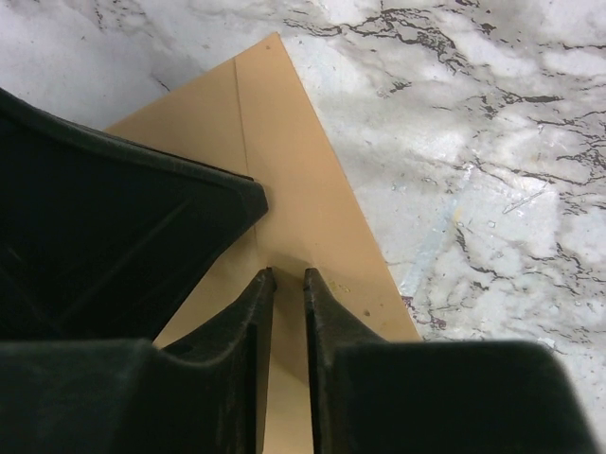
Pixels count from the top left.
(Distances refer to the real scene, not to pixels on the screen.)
point-to-point distance the point at (x=384, y=259)–the point at (x=549, y=171): 71 mm
depth offset the point at (x=310, y=112) relative to the point at (x=55, y=134): 66 mm
distance from camera to the point at (x=49, y=208): 81 mm
